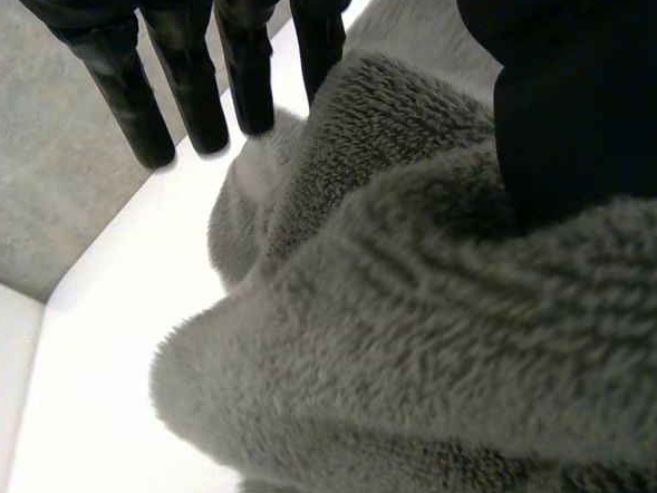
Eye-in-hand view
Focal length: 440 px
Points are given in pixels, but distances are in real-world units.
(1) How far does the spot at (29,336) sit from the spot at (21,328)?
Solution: 16 millimeters
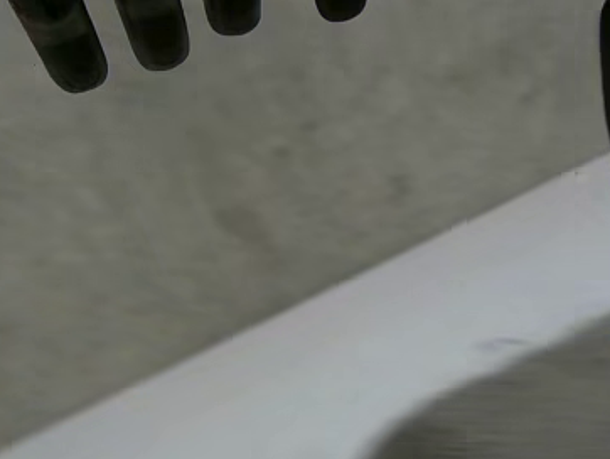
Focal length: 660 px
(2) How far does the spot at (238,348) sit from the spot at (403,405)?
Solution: 248 millimeters
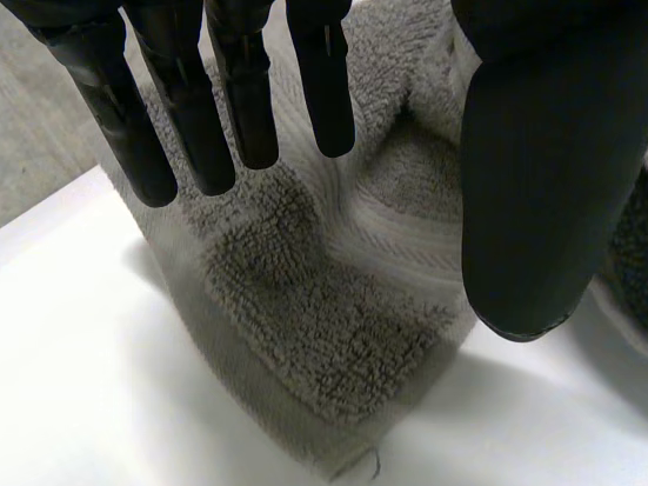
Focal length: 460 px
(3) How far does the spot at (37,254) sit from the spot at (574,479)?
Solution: 431 millimeters
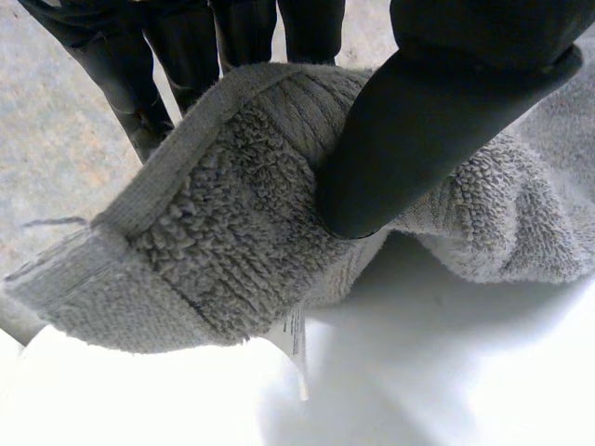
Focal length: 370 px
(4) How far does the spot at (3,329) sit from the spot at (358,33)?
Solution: 816 millimeters
